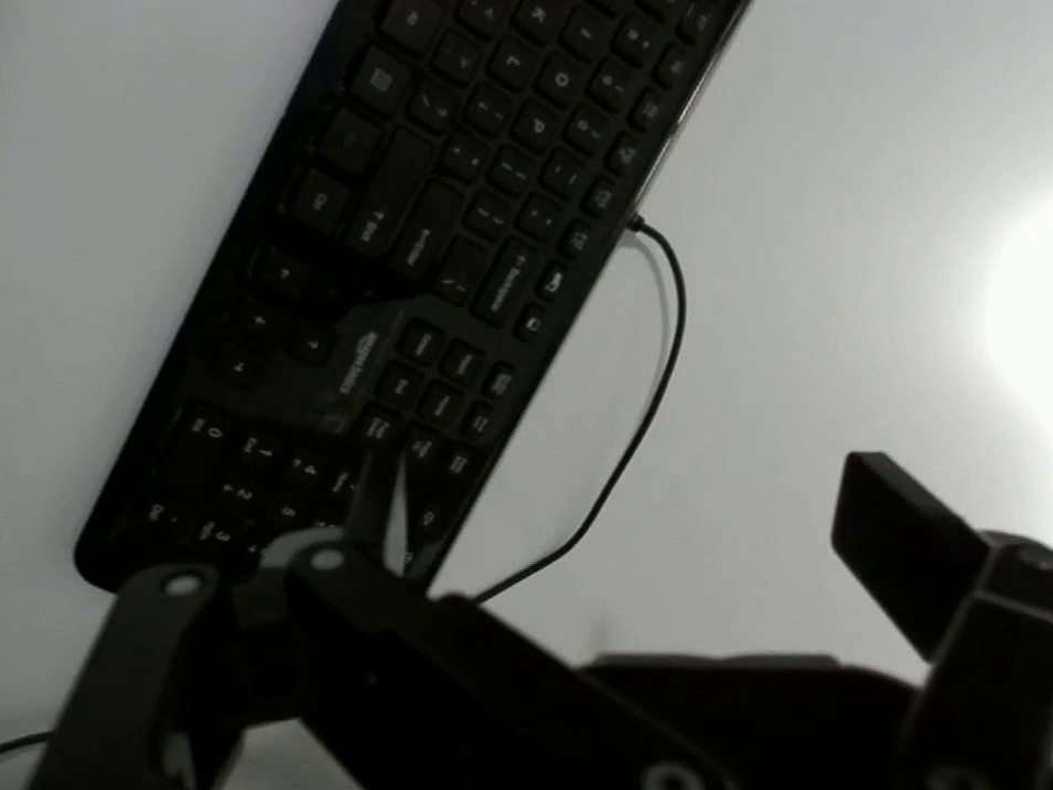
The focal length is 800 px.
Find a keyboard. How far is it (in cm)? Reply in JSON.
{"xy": [485, 113], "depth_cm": 29.8}
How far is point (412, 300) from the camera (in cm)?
31.2
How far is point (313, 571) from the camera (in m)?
0.11
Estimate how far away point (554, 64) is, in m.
0.30
